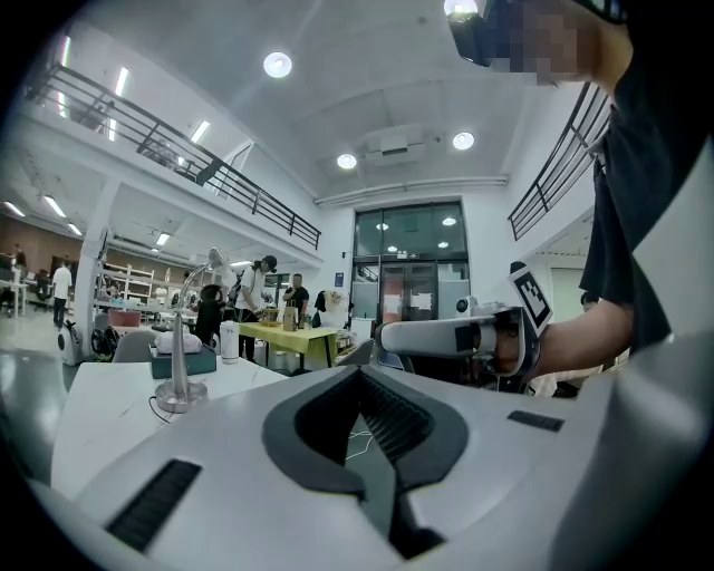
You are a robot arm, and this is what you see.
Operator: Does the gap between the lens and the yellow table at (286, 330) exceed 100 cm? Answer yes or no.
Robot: Yes
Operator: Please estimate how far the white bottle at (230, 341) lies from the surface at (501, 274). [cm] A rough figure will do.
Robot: About 533 cm
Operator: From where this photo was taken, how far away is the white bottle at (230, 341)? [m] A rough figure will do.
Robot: About 0.61 m
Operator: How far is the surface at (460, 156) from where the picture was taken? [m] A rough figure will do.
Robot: About 3.73 m
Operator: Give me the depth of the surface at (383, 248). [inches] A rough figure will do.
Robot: About 204 in
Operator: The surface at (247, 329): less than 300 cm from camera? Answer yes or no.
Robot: Yes
